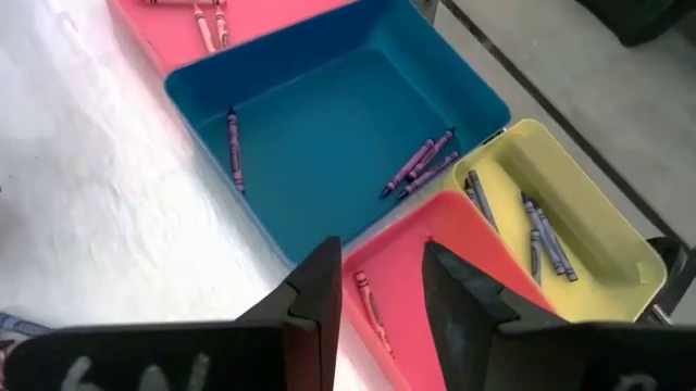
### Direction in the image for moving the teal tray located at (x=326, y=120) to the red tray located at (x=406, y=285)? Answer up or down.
down

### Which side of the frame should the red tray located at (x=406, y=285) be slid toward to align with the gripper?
left

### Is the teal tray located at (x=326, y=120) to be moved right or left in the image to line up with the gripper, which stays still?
right

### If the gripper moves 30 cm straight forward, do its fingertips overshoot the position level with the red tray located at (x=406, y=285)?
yes

